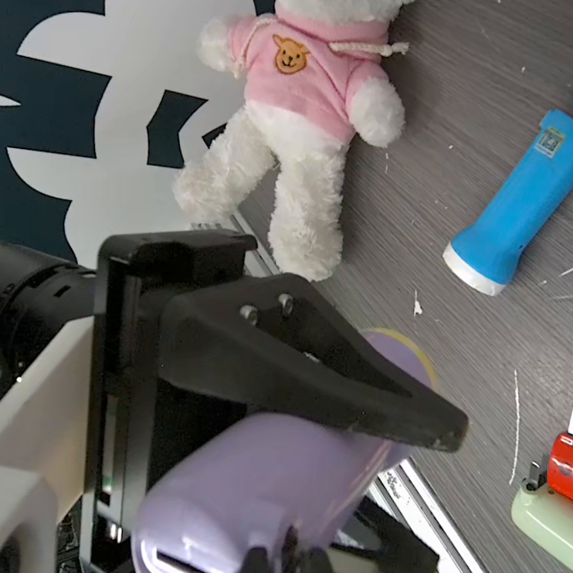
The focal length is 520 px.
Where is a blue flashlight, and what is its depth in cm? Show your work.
Position in the image: (482, 254)
Opposite edges: (502, 185), (547, 219)
Span in the image = √((547 - 502)² + (219 - 185)²) = 56 px
Physical span ≈ 3.5 cm
Depth = focal length × physical span / span in the image = 520 × 3.5 / 56 = 32.5 cm
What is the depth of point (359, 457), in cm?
13.9
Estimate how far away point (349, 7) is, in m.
0.414
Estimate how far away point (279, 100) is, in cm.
45.7
